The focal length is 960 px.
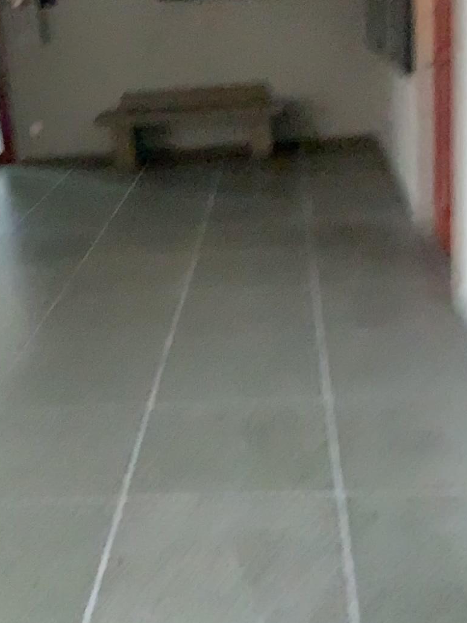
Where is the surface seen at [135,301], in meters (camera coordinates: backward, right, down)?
(-4.71, -0.49, -0.05)

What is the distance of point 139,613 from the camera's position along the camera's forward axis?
2501 millimetres

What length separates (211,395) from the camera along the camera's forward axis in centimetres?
364

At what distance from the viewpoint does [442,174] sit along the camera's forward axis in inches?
191

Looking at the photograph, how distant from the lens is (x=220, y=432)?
3.37 metres

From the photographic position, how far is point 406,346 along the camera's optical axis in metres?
3.98

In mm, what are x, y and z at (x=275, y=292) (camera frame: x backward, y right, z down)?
(-4698, 202, -95)

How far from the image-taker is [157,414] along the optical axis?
3.53 metres

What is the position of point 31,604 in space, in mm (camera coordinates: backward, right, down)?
(-2568, -536, 771)

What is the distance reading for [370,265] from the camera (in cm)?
501

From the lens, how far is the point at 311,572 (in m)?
2.62

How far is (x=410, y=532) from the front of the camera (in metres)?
2.75
